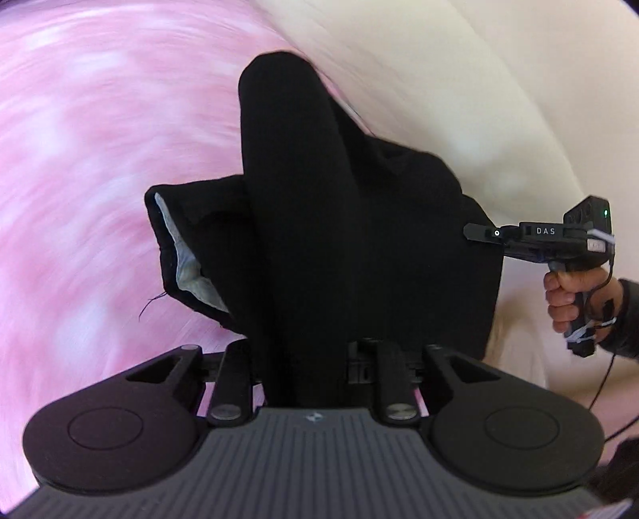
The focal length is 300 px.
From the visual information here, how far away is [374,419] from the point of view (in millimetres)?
61

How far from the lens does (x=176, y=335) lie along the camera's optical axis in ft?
0.66

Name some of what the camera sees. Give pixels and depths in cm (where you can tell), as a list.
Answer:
- cream wall (459, 80): 32.0 cm
- black garment (340, 240)
- pink blanket (80, 160): 19.1 cm

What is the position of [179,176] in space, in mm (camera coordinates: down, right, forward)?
(-81, -125, 241)

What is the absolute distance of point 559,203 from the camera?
332 millimetres

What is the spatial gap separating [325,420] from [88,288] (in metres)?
0.20

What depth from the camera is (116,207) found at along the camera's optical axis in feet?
0.67

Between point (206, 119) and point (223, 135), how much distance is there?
0.03 meters

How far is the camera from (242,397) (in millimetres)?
70

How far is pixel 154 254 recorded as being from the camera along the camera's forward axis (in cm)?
21.2

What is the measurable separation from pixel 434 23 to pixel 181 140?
371mm

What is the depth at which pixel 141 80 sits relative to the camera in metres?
0.24

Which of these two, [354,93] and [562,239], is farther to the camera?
[354,93]

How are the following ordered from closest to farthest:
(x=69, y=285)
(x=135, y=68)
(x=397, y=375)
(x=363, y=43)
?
1. (x=397, y=375)
2. (x=69, y=285)
3. (x=135, y=68)
4. (x=363, y=43)

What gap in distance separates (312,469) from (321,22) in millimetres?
509

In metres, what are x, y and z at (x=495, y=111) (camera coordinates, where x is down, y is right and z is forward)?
(-0.214, 0.246, 0.320)

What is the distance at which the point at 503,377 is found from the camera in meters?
0.07
